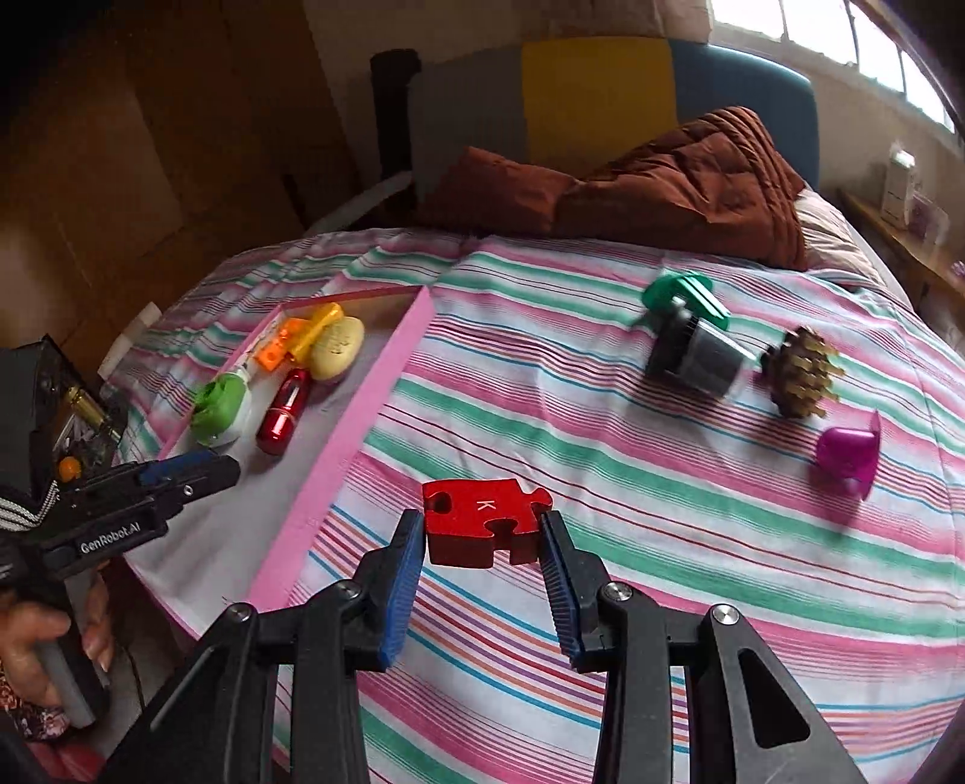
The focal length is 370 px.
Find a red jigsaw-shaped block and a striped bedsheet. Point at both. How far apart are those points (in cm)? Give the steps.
Red jigsaw-shaped block: at (474, 518), depth ≈ 11.5 cm
Striped bedsheet: at (701, 502), depth ≈ 17.1 cm
Difference in the image plane ≈ 12.2 cm
Depth difference = 17.1 - 11.5 = 5.6 cm
Straight-line distance = √(difference in the image plane² + depth difference²) = √(12.2² + 5.6²) = 13.4 cm
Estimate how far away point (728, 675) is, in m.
0.05
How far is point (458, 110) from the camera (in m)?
0.75
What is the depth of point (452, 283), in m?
0.34
